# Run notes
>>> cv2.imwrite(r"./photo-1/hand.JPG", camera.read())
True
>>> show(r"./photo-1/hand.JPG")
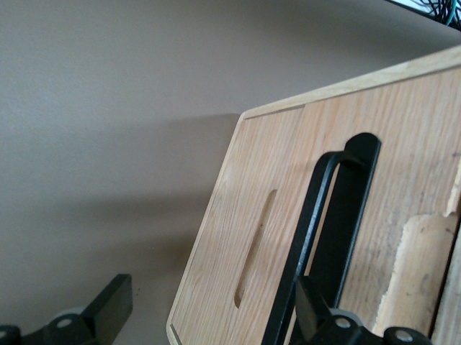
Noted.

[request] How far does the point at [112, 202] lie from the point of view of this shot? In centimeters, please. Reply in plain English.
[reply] Its depth is about 36.5 centimeters.
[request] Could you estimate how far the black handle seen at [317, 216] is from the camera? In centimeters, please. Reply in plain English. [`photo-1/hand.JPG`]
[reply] Close to 16.1 centimeters.
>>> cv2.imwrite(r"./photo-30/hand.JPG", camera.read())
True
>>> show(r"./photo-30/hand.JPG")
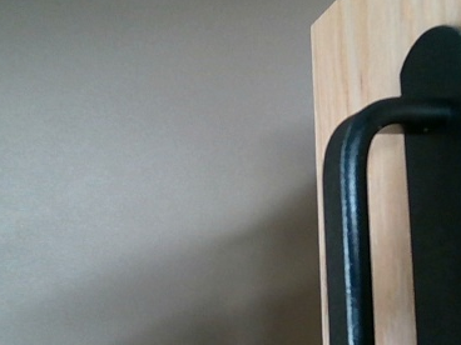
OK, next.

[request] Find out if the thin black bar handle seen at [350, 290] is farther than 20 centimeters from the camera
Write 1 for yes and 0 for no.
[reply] 0
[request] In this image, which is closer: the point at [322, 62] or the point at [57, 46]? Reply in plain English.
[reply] the point at [322, 62]
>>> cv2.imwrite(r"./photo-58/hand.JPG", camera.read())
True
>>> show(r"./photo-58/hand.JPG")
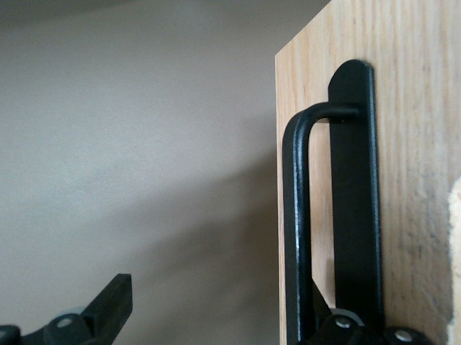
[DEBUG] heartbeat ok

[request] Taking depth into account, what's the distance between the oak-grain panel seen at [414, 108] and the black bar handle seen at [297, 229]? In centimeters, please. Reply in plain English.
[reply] Best guess: 6.3 centimeters.
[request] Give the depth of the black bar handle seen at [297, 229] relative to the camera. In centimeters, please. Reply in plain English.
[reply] Approximately 11.0 centimeters.
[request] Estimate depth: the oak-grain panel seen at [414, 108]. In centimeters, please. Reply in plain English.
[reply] Somewhere near 10.4 centimeters.
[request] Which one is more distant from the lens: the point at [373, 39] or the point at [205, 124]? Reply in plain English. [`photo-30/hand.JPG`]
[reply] The point at [205, 124] is the farther one.
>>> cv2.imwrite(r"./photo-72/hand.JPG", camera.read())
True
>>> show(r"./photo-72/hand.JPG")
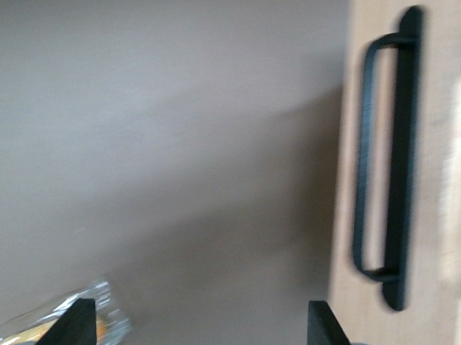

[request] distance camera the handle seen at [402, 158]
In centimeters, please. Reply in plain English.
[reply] Depth: 22.1 centimeters.
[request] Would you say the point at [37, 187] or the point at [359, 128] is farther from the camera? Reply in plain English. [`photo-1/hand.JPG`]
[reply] the point at [37, 187]
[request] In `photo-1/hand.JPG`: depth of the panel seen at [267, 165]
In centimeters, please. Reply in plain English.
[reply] Around 30.0 centimeters.
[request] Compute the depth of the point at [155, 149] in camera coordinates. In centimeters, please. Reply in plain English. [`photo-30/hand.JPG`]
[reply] Approximately 36.9 centimeters.
